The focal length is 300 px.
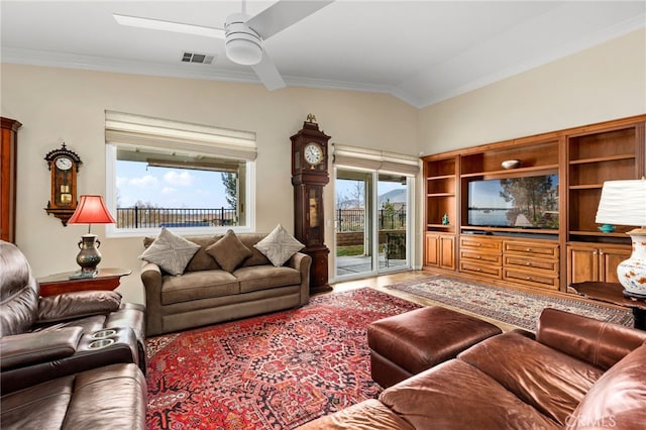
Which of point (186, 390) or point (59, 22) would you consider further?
point (59, 22)

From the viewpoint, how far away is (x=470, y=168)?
5516mm

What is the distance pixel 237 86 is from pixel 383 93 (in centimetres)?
273

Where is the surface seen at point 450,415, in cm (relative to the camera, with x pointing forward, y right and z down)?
(114, 48, 75)

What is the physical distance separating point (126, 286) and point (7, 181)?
1.57m

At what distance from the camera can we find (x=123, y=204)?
379 cm

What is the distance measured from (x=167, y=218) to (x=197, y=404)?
2.78m

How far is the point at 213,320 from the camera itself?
314cm

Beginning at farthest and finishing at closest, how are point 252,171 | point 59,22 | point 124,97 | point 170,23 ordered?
point 252,171
point 124,97
point 59,22
point 170,23

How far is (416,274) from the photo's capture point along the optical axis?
5727 millimetres

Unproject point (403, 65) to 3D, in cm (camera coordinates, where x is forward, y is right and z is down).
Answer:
(464, 123, -230)

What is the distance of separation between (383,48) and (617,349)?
393 centimetres

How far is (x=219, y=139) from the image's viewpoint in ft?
13.9

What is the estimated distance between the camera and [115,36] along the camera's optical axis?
311 centimetres

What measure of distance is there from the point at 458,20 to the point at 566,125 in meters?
2.20

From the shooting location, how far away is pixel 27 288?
204 cm

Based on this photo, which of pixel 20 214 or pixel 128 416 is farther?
pixel 20 214

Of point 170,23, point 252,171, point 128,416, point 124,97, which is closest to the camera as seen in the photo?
point 128,416

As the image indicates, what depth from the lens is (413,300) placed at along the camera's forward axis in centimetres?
406

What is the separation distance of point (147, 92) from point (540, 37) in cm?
516

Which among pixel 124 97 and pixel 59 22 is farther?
pixel 124 97

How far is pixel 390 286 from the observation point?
4789mm

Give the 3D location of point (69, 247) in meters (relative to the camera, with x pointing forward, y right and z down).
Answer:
(3.39, -2.85, 0.37)
